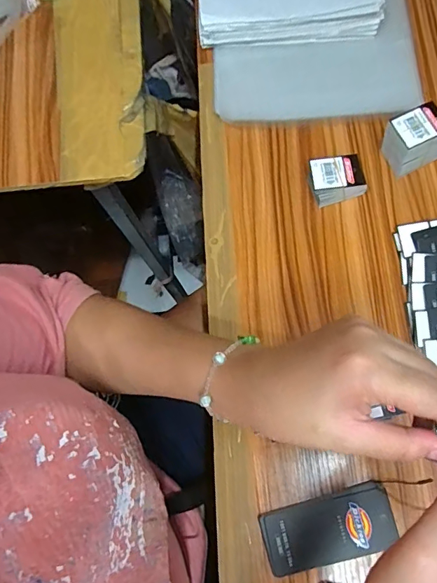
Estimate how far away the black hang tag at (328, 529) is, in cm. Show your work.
Edge pixels: (264, 549), (392, 512)
Actual size ≈ 11.3 cm
Size in the image = √((392 − 264)² + (549 − 512)²) = 133 px
Focal length ≈ 440 px
Distance from the camera = focal length × actual size / size in the image = 440 × 11.3 / 133 = 37.4 cm
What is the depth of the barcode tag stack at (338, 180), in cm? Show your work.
Edge pixels: (309, 185), (362, 170)
Actual size ≈ 5.7 cm
Size in the image = √((362 − 309)² + (185 − 170)²) = 55 px
Distance from the camera = focal length × actual size / size in the image = 440 × 5.7 / 55 = 45.6 cm
